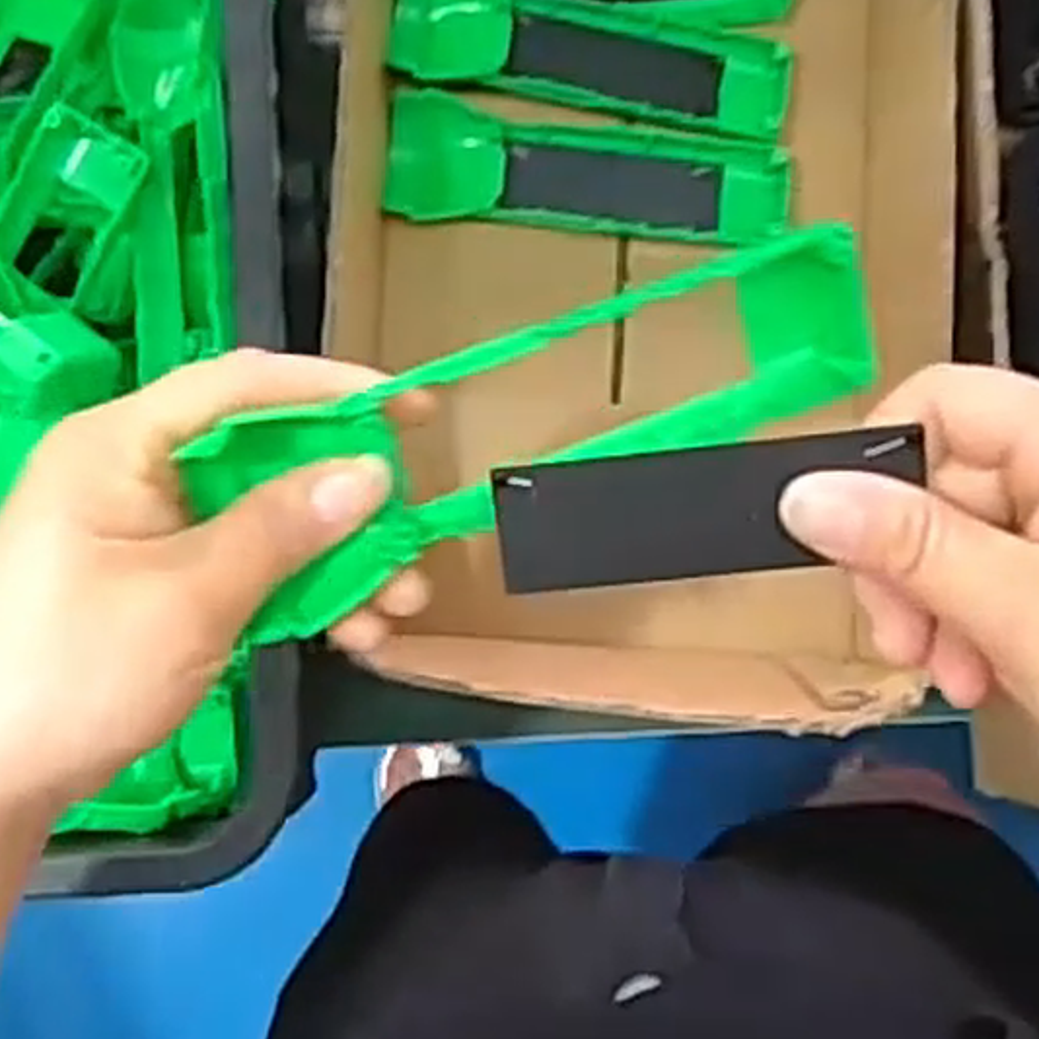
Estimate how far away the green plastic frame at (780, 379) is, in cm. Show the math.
Opposite edges: (194, 519), (867, 293)
Real size ≈ 16.4 cm
Apparent size = sqrt((867 - 194)^2 + (519 - 293)^2) = 710 px
Focal length ≈ 1420 px
Depth = focal length * real size / apparent size = 1420 * 16.4 / 710 = 32.8 cm
